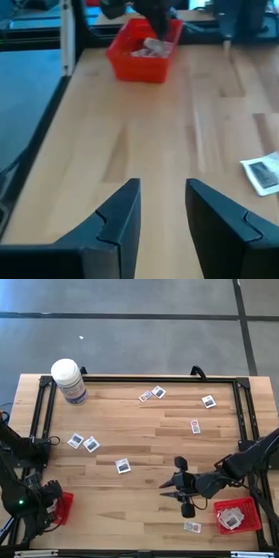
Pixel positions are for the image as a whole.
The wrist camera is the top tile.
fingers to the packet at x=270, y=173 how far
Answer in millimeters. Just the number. 266
